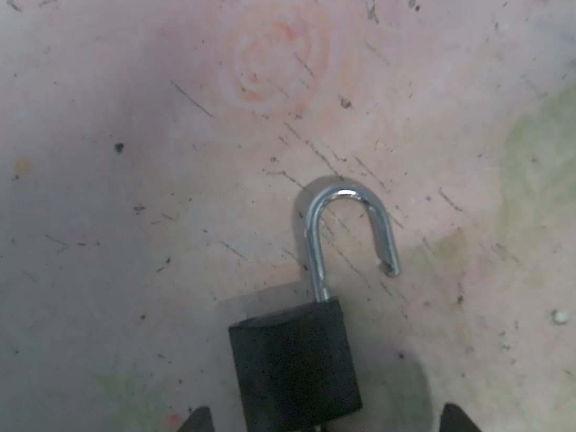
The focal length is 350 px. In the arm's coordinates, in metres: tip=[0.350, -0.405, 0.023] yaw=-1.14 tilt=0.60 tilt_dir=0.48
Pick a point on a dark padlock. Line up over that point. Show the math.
Dark padlock: at (289, 347)
Where the gripper would land: (320, 424)
Offset right in the picture ≈ -0.008 m
Offset up in the picture ≈ 0.018 m
Picture right, in the arm's axes = (cos(yaw), sin(yaw)) = (cos(-1.14), sin(-1.14)) = (0.418, -0.909)
Picture up, in the arm's axes = (-sin(yaw), cos(yaw)) = (0.909, 0.418)
Move = offset right × picture right + offset up × picture up = -0.008 × (0.418, -0.909) + 0.018 × (0.909, 0.418) = (0.013, 0.015) m
New position = tip + move = (0.350, -0.405) + (0.013, 0.015) = (0.363, -0.390) m
Distance to move = √(0.013² + 0.015²) = 0.01985 m
Lined up before moving (within 0.02 m)? 0.01985 < 0.02, so yes
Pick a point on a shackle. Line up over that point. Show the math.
Shackle: at (342, 191)
Where the gripper would land: (320, 424)
Offset right in the picture ≈ 0.007 m
Offset up in the picture ≈ 0.060 m
Picture right, in the arm's axes = (cos(yaw), sin(yaw)) = (cos(-1.14), sin(-1.14)) = (0.418, -0.909)
Picture up, in the arm's axes = (-sin(yaw), cos(yaw)) = (0.909, 0.418)
Move = offset right × picture right + offset up × picture up = 0.007 × (0.418, -0.909) + 0.060 × (0.909, 0.418) = (0.057, 0.019) m
New position = tip + move = (0.350, -0.405) + (0.057, 0.019) = (0.407, -0.386) m
Distance to move = √(0.057² + 0.019²) = 0.060 m
Lined up before moving (within 0.02 m)? 0.060 ≥ 0.02, so no
